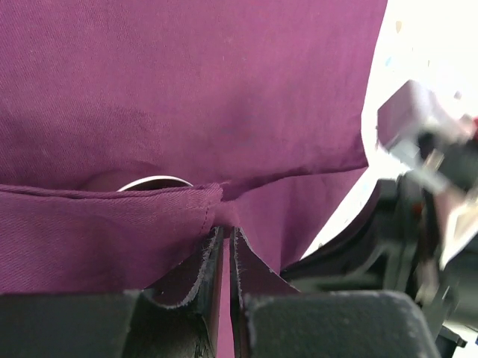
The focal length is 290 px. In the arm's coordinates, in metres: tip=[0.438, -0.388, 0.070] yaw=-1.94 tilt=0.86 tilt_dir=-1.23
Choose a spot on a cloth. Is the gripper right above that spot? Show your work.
Cloth: pixel (233, 97)
Spot straight below the gripper: (217, 223)
Error right in the picture ≈ 0.044 m
Error up in the picture ≈ 0.062 m
Picture right, in the arm's axes = (cos(yaw), sin(yaw)) = (cos(-1.94), sin(-1.94)) = (-0.361, -0.933)
Picture up, in the arm's axes = (-sin(yaw), cos(yaw)) = (0.933, -0.361)
Move = error right * picture right + error up * picture up = 0.044 * (-0.361, -0.933) + 0.062 * (0.933, -0.361) = (0.042, -0.063) m
Goal = tip + move = (0.438, -0.388) + (0.042, -0.063) = (0.480, -0.451) m
Distance to move = sqrt(0.042^2 + (-0.063)^2) = 0.076 m
Lined up (within 0.02 m)? 0.076 >= 0.02, so no
